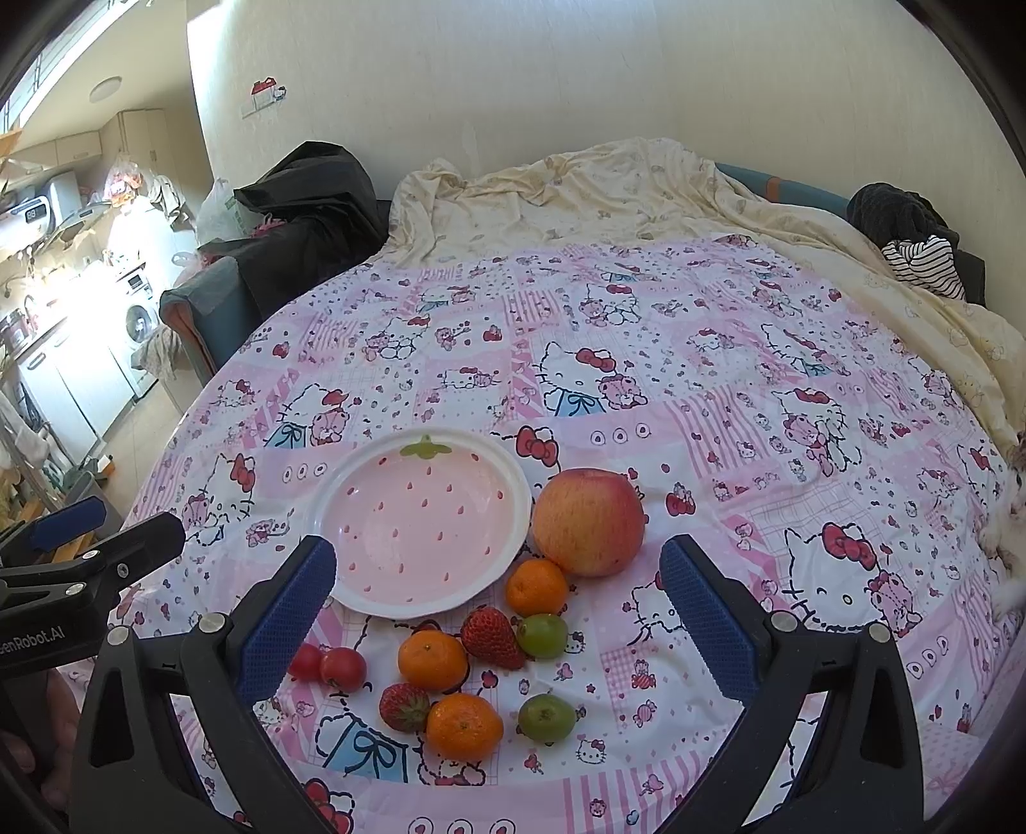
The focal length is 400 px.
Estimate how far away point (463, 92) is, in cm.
113.7
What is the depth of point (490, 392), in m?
0.445
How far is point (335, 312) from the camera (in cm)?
63.9
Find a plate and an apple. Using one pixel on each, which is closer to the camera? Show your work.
Plate: pixel (360, 581), depth ≈ 28.8 cm
Apple: pixel (588, 520), depth ≈ 24.5 cm
Depths: 24.5 < 28.8
Closer: apple
